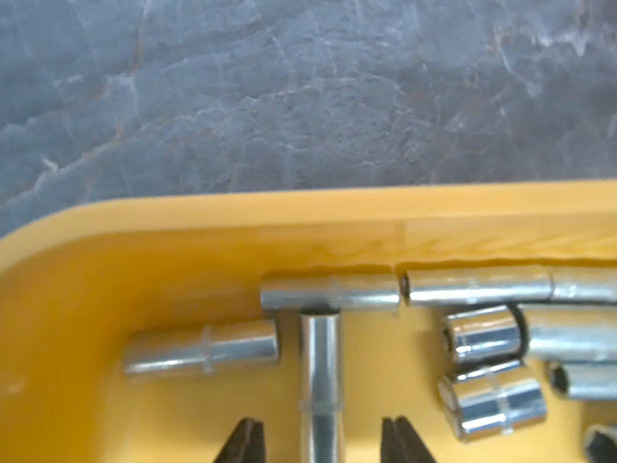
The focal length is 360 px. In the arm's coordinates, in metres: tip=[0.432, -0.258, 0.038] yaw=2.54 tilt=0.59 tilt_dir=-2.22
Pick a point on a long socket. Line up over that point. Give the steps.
Long socket: at (322, 443)
Where the gripper would land: (319, 408)
Error right in the image ~ 0.000 m
Error up in the image ~ -0.009 m
Image right, in the arm's axes = (cos(yaw), sin(yaw)) = (cos(2.54), sin(2.54)) = (-0.824, 0.566)
Image up, in the arm's axes = (-sin(yaw), cos(yaw)) = (-0.566, -0.824)
Move = error right * image right + error up * image up = 0.000 * (-0.824, 0.566) + (-0.009) * (-0.566, -0.824) = (0.005, 0.007) m
Goal = tip + move = (0.432, -0.258) + (0.005, 0.007) = (0.437, -0.251) m
Distance to move = sqrt(0.005**2 + 0.007**2) = 0.009 m
Lined up before moving (within 0.02 m)? 0.009 < 0.02, so yes
